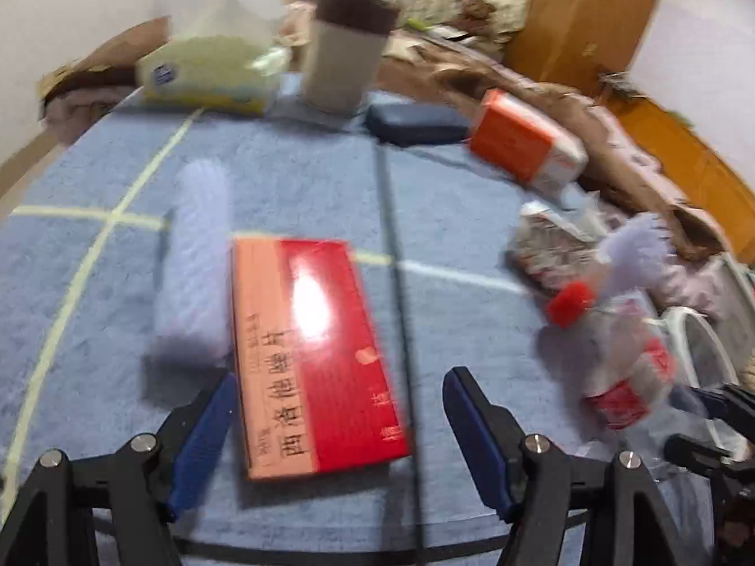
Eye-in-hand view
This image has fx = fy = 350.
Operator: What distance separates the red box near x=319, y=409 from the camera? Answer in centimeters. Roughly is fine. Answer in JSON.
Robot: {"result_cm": 12}
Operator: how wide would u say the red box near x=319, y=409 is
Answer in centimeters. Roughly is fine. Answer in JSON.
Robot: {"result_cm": 6}
